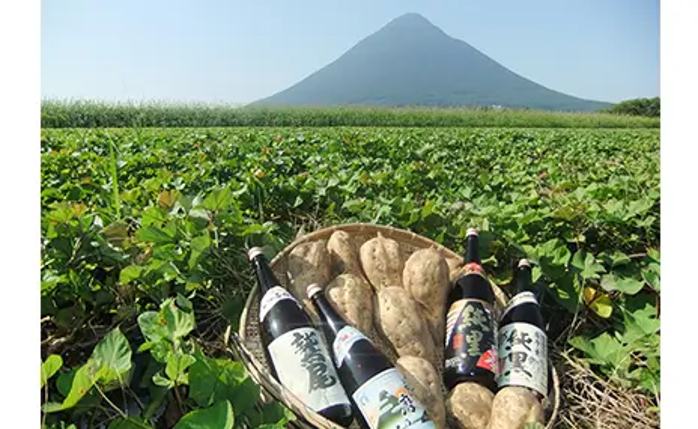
Operator: Planning a pinch grasp on the sweet potato located at [429, 288]: how wide is it in m?
Robot: 0.09 meters, roughly.
Operator: To grasp the dark brown bottle located at [297, 348], what opening width is needed in m?
Robot: About 0.10 meters.
Operator: hmm, the sweet potato located at [429, 288] or the dark brown bottle located at [297, 348], which one is actually larger
Robot: The dark brown bottle is bigger in reality.
